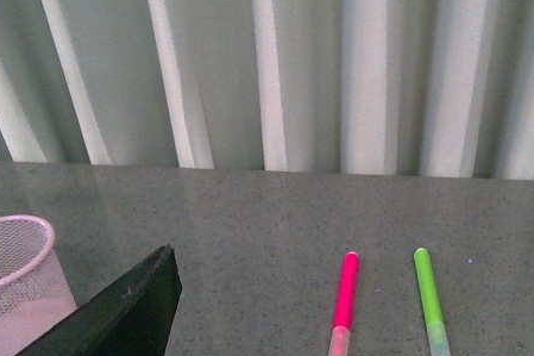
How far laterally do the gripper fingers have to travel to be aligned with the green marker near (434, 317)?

right 8.5 cm

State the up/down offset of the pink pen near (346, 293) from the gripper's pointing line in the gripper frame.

down 26.1 cm

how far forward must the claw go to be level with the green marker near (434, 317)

21.4 cm

